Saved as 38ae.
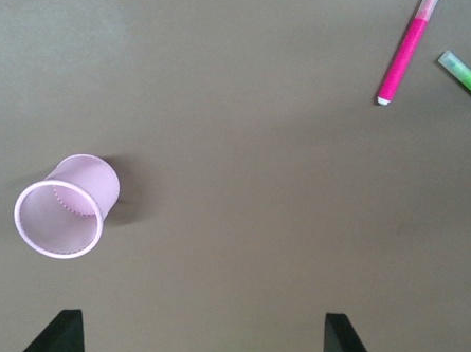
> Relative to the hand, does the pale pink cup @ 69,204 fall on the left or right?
left
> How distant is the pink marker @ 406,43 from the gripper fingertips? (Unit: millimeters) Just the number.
415
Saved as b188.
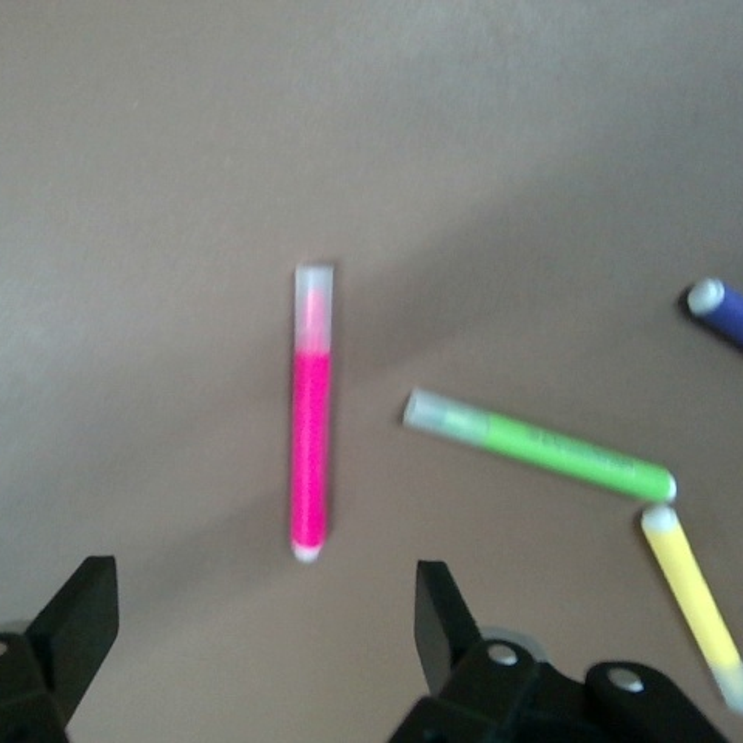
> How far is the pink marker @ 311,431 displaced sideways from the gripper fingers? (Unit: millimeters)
14 right
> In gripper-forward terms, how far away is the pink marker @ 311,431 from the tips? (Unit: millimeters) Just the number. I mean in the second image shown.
101
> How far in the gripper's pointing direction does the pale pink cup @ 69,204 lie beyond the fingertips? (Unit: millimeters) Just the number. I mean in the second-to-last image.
351
